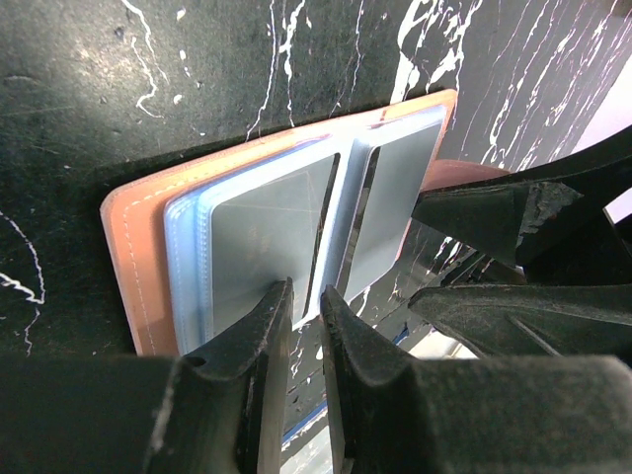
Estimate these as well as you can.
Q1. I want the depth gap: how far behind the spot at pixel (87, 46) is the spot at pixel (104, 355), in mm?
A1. around 43 mm

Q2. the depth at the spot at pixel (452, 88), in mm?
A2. around 179 mm

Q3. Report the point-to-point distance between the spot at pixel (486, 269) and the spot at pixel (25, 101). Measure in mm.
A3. around 457 mm

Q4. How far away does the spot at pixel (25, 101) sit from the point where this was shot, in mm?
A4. around 66 mm

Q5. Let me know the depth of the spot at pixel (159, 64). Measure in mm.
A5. around 79 mm

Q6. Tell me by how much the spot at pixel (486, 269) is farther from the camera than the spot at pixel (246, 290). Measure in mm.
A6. around 313 mm

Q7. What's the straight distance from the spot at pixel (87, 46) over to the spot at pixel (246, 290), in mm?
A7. around 82 mm

